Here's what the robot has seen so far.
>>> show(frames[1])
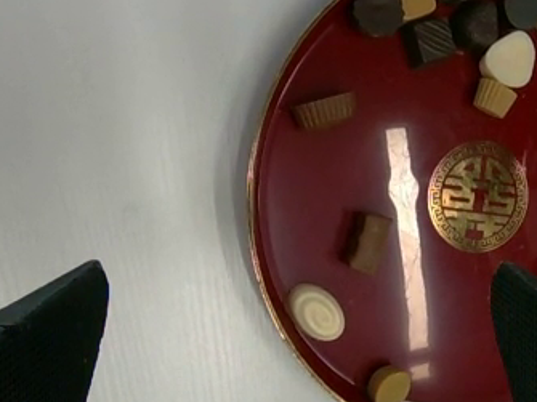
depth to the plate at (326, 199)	14.4 inches
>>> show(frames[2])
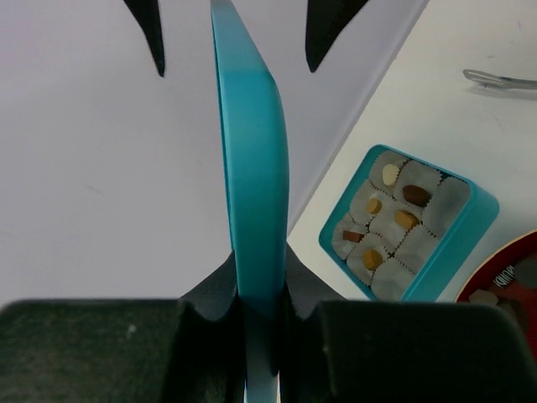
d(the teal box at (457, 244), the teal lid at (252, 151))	14.6 inches
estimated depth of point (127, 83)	19.6 inches
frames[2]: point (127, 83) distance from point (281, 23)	10.4 inches
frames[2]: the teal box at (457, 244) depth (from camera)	14.3 inches
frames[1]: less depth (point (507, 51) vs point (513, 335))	point (513, 335)
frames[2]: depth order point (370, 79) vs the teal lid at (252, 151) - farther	point (370, 79)
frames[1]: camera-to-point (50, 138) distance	13.3 inches
